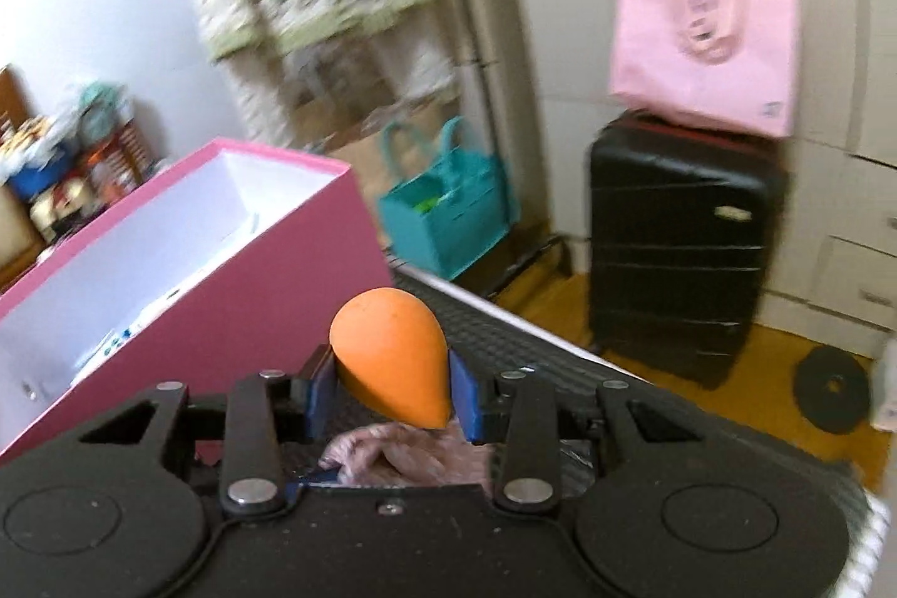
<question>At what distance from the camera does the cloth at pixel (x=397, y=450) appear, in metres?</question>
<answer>0.170m</answer>
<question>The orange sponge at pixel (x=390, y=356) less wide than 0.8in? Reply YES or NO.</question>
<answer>NO</answer>
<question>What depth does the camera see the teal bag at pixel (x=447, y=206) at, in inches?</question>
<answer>39.3in</answer>
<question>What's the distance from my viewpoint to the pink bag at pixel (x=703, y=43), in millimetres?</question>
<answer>544mm</answer>
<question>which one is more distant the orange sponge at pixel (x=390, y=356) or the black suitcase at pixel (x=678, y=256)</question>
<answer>the black suitcase</answer>
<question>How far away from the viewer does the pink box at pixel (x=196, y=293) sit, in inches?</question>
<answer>9.0in</answer>
